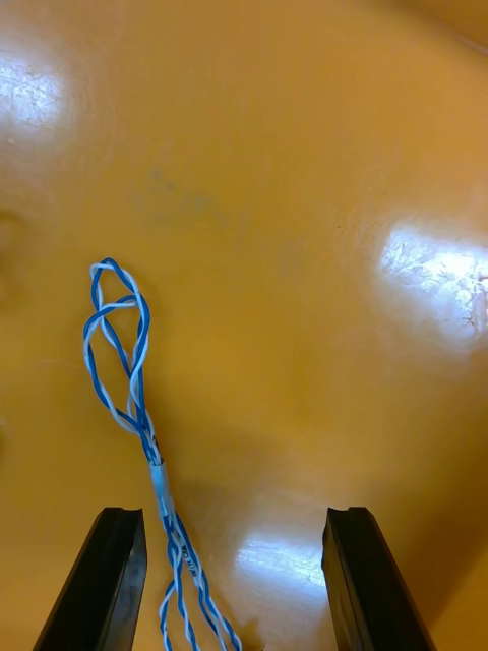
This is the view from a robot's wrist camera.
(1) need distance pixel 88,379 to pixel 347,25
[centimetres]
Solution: Going straight from pixel 88,379 to pixel 347,25 covers 11.5 centimetres.
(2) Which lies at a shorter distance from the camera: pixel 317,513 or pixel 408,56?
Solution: In the depth comparison of pixel 317,513 and pixel 408,56, the closer one is pixel 408,56.
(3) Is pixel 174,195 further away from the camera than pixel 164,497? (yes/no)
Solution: No.
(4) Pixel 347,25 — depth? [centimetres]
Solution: Pixel 347,25 has a depth from the camera of 9.8 centimetres.
